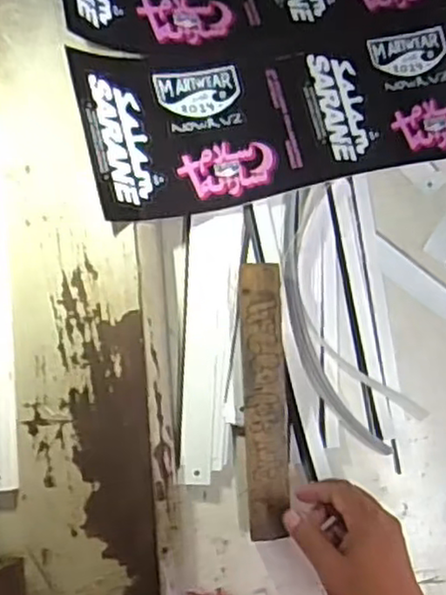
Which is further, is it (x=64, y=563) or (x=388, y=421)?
(x=388, y=421)

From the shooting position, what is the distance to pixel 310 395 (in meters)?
0.637

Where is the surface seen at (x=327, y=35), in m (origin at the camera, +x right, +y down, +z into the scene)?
(0.107, -0.255, 0.704)

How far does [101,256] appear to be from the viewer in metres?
0.634

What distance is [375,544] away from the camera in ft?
1.624

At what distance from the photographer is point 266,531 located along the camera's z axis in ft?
1.933

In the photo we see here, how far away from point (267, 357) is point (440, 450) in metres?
0.201

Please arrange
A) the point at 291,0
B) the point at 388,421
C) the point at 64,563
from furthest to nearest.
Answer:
the point at 291,0 > the point at 388,421 > the point at 64,563

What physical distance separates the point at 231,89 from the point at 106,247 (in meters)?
0.198

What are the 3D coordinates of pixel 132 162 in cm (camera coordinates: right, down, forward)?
(-7.7, -11.6, 64.9)

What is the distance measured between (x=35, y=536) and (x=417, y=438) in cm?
36.3

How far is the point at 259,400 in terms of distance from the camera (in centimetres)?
60.3

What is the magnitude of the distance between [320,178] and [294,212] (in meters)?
0.041

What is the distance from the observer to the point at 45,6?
683mm

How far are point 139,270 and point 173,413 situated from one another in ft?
0.450

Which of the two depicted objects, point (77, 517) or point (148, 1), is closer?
point (77, 517)

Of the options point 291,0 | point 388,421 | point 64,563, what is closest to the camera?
point 64,563

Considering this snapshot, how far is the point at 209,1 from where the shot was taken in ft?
2.357

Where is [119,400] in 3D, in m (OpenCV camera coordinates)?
(-0.090, 0.093, 0.609)

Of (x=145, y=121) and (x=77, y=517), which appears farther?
(x=145, y=121)

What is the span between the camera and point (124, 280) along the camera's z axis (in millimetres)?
629

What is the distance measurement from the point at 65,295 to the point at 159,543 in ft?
0.767

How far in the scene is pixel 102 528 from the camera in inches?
23.21
